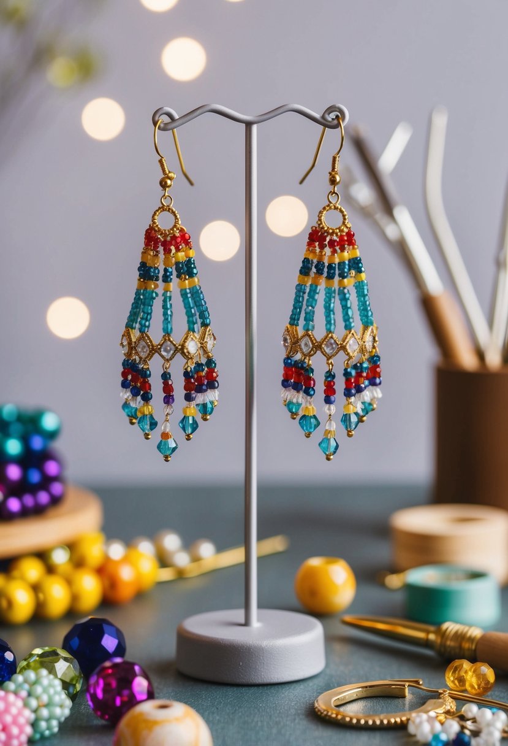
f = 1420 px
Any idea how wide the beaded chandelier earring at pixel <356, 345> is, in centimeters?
My estimate is 1.8 centimeters.

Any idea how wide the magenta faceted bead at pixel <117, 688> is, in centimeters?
My estimate is 1.2 centimeters.

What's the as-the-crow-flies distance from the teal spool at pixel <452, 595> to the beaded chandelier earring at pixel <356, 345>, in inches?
It's about 2.8 inches.

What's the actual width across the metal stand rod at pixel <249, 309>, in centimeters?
It measures about 0.2 centimeters.

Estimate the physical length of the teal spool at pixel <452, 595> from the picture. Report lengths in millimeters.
I'd say 22 millimeters.

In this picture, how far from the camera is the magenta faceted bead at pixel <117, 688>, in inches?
About 10.3 inches from the camera.

